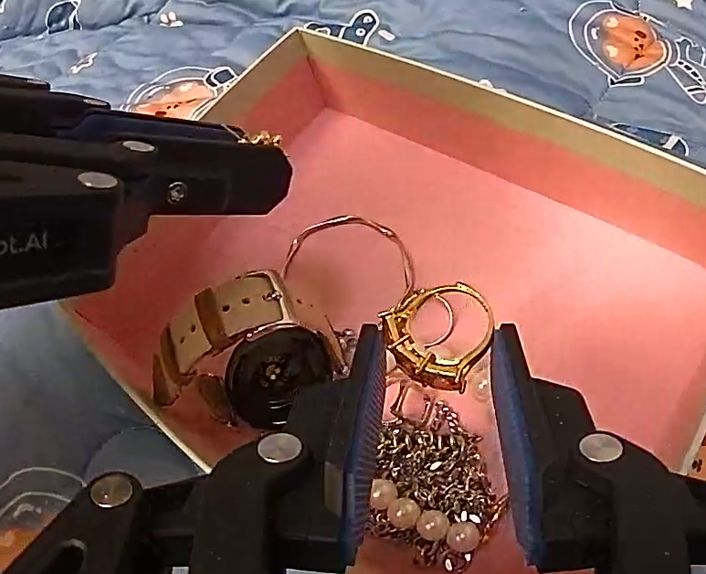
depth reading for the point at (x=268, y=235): 0.231 metres
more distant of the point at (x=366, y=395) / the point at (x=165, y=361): the point at (x=165, y=361)
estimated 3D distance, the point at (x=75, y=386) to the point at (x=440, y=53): 0.255 metres
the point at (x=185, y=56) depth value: 0.328 metres
